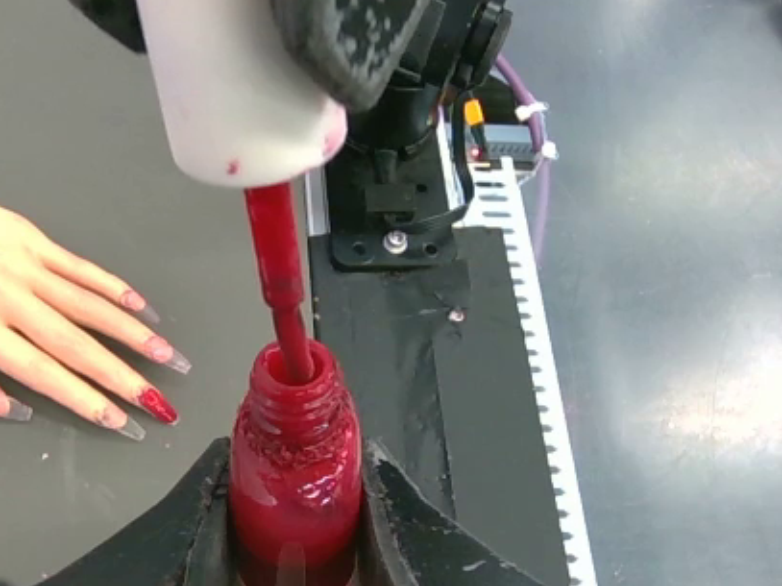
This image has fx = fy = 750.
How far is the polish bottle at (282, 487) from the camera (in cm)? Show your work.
Physical size ≈ 1.9 cm
Opposite edges: (231, 487), (362, 487)
Size in pixels = 362 - 231 = 131 px
Distance = focal length × physical size / size in pixels = 750 × 1.9 / 131 = 10.9 cm
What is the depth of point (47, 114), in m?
0.429
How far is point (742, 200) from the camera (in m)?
0.467
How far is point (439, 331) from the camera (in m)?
0.403
